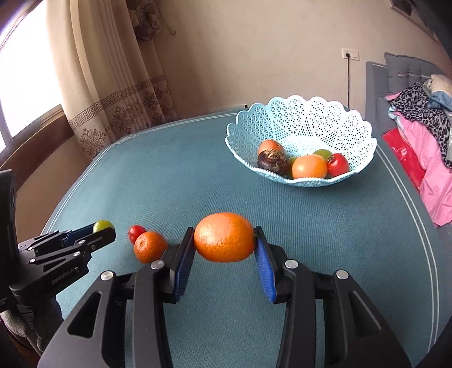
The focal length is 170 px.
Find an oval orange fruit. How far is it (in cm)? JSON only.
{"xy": [149, 245], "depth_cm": 16.1}
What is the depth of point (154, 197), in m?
0.263
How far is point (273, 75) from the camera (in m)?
1.110
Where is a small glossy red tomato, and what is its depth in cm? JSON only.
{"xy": [338, 165], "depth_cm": 16.4}
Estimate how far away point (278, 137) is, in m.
0.290
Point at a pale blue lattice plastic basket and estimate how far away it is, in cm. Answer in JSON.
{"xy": [305, 127], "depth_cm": 28.4}
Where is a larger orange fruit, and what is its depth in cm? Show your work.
Pixel: (223, 237)
Opposite edges: (193, 237), (253, 237)
Size in the image = 253 - 193 = 60 px
Physical size ≈ 3.7 cm
Distance from the camera = focal length · physical size / size in the image = 170 · 3.7 / 60 = 10.5 cm
